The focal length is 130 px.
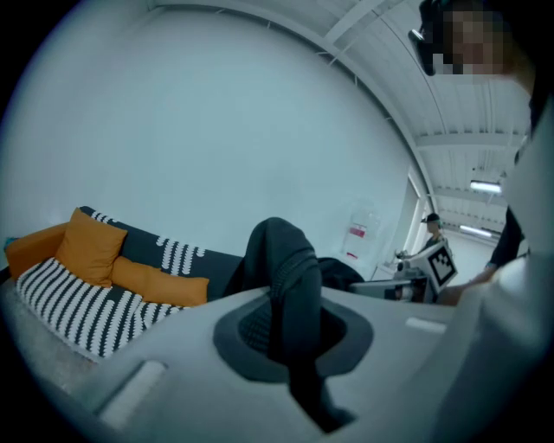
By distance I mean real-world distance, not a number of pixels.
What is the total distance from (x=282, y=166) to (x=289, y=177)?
103 millimetres

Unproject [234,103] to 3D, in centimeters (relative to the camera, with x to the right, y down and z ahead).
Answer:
(-34.3, -84.7, 72.2)

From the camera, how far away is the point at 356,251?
4.025ft

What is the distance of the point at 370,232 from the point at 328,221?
479 millimetres

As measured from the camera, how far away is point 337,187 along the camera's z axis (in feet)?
3.913

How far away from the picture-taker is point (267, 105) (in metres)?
0.814

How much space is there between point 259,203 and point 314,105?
1056mm

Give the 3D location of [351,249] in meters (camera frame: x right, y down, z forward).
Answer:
(0.729, 0.307, 1.266)

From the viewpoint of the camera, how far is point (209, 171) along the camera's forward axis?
77.2cm

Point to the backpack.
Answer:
(290, 285)

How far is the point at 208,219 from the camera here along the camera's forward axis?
0.826 metres

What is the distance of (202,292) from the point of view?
745 mm

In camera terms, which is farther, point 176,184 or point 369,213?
point 369,213

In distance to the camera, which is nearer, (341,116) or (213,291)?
(213,291)

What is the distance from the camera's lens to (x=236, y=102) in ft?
2.386

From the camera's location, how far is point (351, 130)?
116.1 cm

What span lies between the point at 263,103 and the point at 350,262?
5.397ft
